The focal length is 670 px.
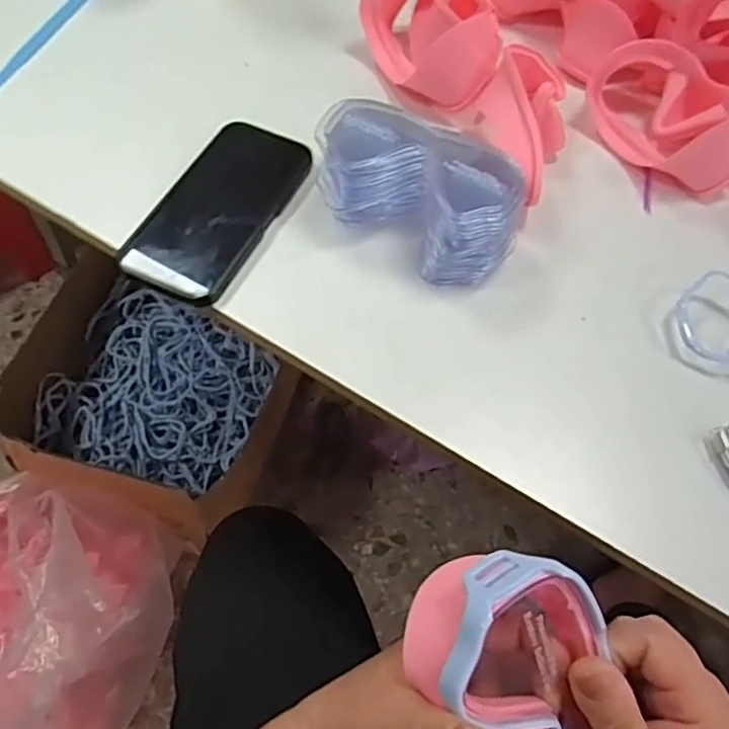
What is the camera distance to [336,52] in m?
0.617

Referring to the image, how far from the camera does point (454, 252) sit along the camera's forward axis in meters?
0.460

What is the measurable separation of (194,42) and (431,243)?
0.317 meters

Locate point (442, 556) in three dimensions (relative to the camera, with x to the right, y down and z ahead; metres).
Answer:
(0.138, 0.337, 1.183)

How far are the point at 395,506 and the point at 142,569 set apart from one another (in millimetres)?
461

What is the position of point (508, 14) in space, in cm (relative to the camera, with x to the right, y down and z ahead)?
(13.7, -33.2, 63.9)

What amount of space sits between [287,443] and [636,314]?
2.765 feet

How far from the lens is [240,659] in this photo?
618 millimetres

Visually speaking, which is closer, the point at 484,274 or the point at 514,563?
the point at 514,563

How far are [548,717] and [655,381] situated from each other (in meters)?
0.246

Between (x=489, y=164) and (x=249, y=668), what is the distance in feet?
1.587

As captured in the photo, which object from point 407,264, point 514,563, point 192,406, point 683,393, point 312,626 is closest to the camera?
point 514,563

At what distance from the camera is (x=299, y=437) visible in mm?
1238

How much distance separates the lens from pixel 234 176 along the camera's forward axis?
51.5cm

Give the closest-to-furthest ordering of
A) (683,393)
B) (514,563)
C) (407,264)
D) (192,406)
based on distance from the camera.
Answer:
1. (514,563)
2. (683,393)
3. (407,264)
4. (192,406)

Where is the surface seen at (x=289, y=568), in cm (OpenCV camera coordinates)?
(-7.5, 20.3, 66.9)

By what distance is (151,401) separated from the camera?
1095mm

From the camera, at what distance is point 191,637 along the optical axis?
0.618m

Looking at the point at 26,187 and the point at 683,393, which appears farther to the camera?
the point at 26,187

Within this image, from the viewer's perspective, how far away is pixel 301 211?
0.509 metres

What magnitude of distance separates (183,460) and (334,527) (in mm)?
301

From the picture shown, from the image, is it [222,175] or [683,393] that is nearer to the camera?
[683,393]

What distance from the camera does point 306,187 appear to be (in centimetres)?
51.5
